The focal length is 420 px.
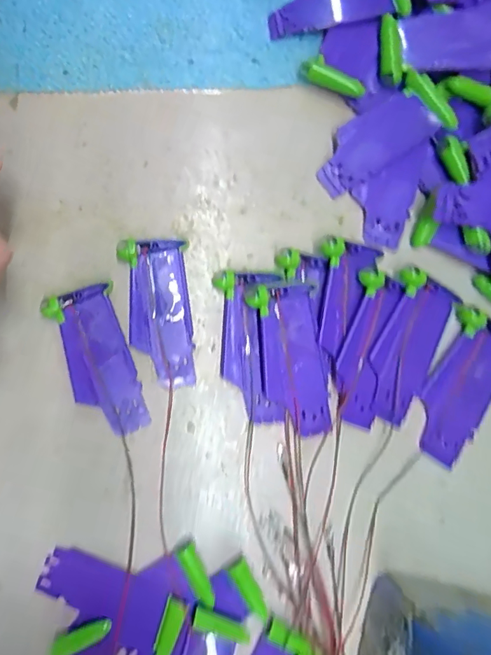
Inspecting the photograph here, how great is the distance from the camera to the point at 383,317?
0.272 metres

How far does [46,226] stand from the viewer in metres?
0.245

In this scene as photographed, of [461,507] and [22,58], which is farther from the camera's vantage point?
[461,507]

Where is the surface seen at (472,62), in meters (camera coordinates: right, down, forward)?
(0.142, -0.171, 0.259)

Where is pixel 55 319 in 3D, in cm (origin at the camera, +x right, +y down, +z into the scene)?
(-11.7, -0.7, 24.5)

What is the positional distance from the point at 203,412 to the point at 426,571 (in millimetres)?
152

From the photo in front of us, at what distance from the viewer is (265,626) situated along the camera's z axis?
27.3cm

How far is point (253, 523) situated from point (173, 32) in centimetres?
31.7

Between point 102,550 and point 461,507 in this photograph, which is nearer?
point 102,550

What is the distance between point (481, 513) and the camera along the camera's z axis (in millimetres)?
301

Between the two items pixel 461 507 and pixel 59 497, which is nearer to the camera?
pixel 59 497

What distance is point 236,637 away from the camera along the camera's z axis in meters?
0.268

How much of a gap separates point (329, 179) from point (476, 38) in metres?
0.124

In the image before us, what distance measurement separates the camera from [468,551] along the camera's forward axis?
299 mm

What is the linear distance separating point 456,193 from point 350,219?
0.060m

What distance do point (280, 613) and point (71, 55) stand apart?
361 mm

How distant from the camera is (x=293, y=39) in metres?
0.262

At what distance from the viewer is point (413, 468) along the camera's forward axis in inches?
11.38

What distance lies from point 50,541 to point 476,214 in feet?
1.023

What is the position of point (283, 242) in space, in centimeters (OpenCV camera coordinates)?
(2.2, -5.9, 27.2)

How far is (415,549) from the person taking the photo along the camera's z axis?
0.292 m
